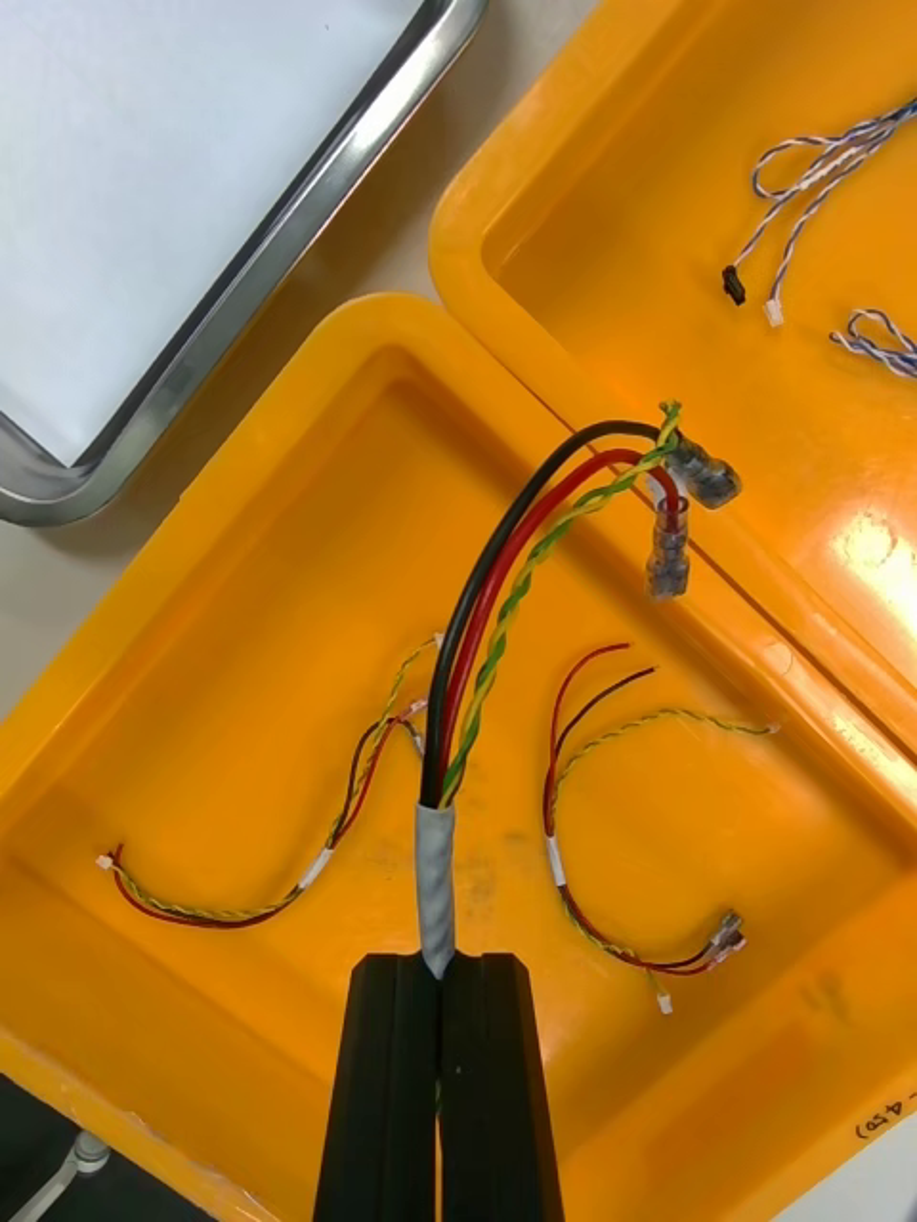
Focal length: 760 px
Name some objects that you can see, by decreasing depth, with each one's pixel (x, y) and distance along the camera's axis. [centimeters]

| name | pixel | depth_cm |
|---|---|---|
| orange plastic tray | [207, 718] | 31.1 |
| metal tray | [35, 487] | 26.9 |
| orange plastic tray | [587, 243] | 26.9 |
| blue white twisted cable | [839, 157] | 25.7 |

